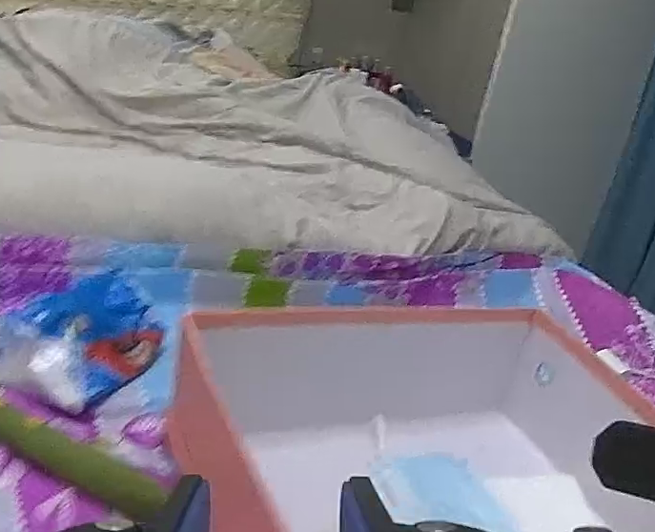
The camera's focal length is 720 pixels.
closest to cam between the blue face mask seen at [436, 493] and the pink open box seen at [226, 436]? pink open box
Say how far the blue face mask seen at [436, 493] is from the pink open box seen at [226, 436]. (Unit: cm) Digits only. 22.2
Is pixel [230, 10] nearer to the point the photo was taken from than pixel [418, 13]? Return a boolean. True
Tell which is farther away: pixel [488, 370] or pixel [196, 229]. pixel [196, 229]
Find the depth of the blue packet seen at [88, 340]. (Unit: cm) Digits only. 60.6
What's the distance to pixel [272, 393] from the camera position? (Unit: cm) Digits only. 59.2
